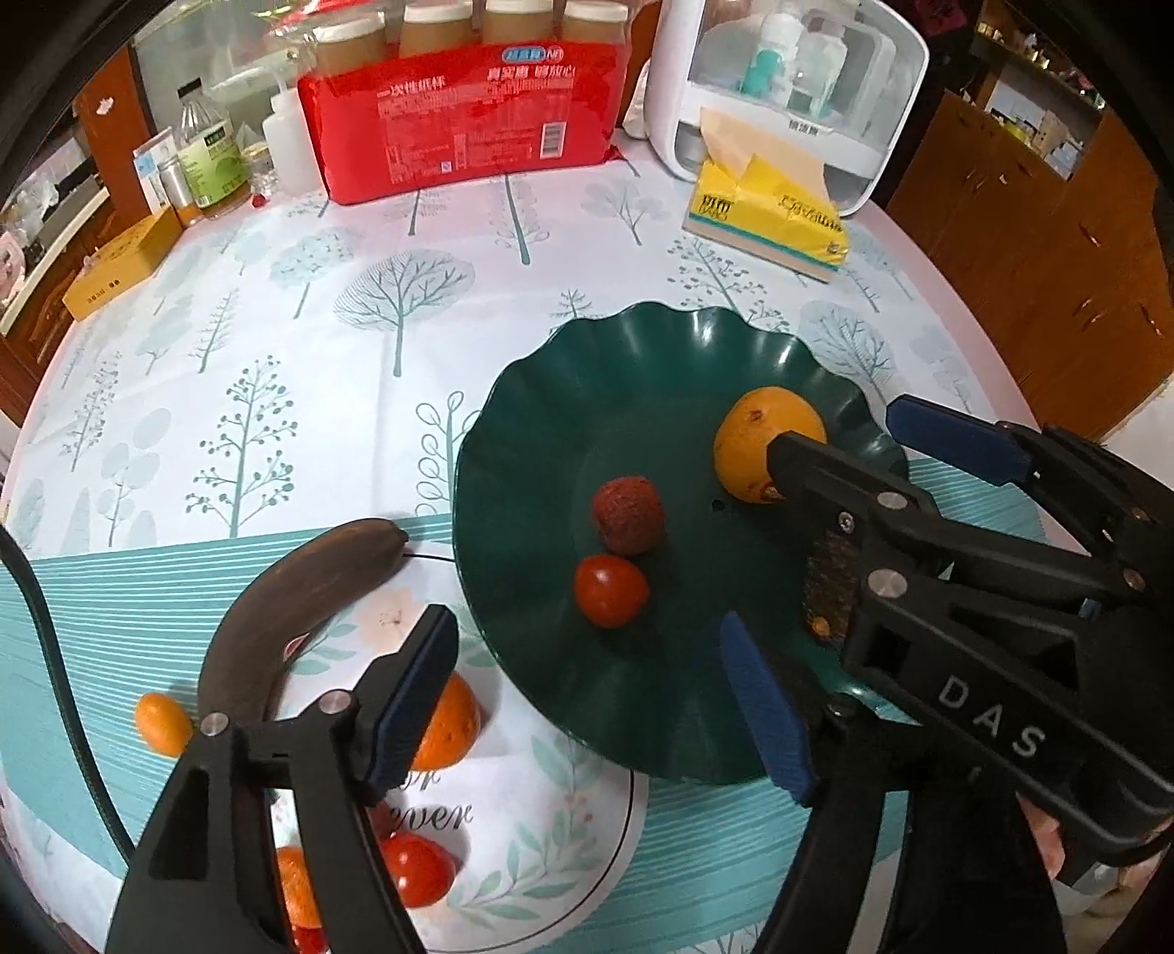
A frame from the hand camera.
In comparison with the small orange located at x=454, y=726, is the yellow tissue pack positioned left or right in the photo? right
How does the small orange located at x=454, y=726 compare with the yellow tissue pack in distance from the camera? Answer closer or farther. closer
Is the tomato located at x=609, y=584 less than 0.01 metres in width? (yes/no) no
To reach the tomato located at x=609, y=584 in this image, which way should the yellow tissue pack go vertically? down
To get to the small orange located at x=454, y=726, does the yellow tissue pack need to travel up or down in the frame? down
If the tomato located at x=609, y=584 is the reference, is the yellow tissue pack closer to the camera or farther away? farther
